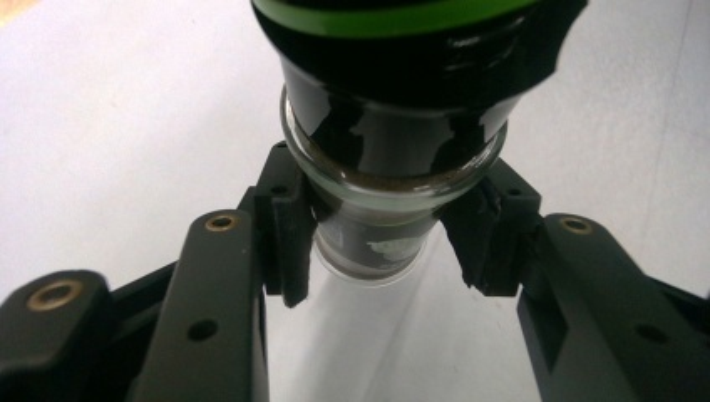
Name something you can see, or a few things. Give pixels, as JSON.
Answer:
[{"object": "dark glass jar", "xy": [394, 126]}]

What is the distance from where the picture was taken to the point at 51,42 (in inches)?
8.73

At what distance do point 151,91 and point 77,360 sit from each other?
0.669ft

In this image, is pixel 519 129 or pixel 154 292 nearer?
pixel 154 292

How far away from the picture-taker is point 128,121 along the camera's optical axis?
0.657 feet

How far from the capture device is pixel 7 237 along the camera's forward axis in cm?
17.0

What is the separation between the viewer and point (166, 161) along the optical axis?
19.1 centimetres

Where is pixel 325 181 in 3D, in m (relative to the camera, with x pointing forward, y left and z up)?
(0.062, 0.005, 0.003)

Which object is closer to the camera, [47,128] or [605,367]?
[605,367]

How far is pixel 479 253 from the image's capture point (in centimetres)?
7.4

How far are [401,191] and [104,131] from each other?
0.20m

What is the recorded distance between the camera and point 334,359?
153 millimetres

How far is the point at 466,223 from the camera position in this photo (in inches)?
3.18

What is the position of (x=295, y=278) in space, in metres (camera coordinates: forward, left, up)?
(0.074, 0.012, -0.016)

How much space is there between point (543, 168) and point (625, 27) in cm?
14.3

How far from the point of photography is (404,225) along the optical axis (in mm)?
71

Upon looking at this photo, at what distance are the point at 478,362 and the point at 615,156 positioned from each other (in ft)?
0.46

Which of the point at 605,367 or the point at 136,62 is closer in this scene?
the point at 605,367
